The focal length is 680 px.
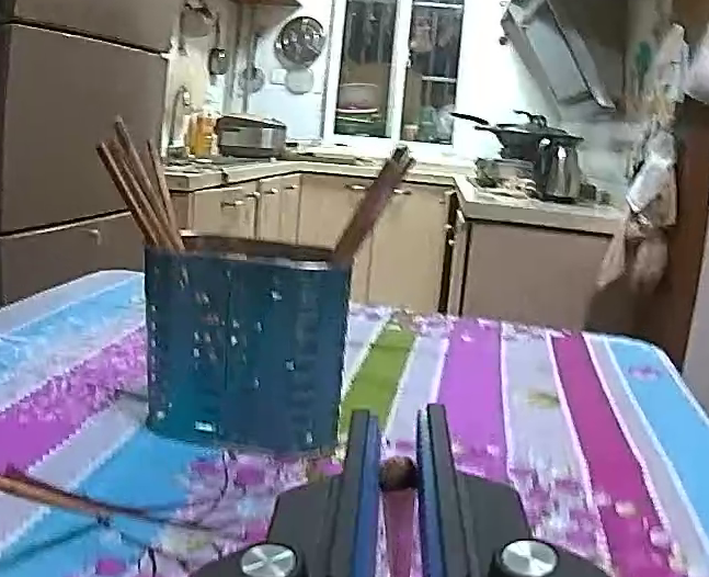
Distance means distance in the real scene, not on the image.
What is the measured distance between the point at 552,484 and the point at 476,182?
224.5 centimetres

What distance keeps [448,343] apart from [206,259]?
383 millimetres

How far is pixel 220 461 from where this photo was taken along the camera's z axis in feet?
1.507

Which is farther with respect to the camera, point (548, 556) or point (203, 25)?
point (203, 25)

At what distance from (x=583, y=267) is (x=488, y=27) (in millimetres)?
2255

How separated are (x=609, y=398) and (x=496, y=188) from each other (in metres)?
1.799

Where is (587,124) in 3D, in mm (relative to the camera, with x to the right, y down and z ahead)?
(991, -698, 2692)

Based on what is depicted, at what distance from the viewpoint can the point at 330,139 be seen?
12.427 ft

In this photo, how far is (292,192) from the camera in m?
3.234

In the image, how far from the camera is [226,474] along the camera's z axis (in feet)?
1.453

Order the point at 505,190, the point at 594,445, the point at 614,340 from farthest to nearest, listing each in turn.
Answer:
the point at 505,190 > the point at 614,340 > the point at 594,445

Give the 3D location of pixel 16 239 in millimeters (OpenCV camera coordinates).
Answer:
(-579, -79, 1048)

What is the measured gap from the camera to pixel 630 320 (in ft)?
6.022

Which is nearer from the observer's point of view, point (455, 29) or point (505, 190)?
point (505, 190)

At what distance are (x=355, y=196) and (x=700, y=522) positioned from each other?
302.8 centimetres

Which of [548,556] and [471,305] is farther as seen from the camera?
[471,305]

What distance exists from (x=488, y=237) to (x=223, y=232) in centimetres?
91.9

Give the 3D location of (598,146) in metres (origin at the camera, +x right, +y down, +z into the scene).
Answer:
(0.992, -0.577, 2.575)

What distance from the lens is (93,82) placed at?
1.191 m

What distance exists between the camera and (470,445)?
51.2cm

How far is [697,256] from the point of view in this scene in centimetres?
150.5

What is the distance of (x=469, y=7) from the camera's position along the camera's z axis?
3584 mm

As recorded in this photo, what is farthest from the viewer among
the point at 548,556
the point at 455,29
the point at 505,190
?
the point at 455,29
